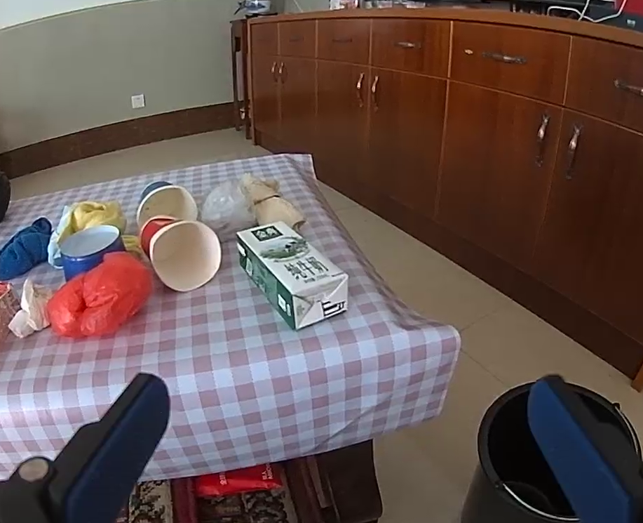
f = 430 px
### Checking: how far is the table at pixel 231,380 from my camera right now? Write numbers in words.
Thirteen inches.

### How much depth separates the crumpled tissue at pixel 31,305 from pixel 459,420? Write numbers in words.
Eighteen inches.

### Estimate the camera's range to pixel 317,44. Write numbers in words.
Sixty-four inches.

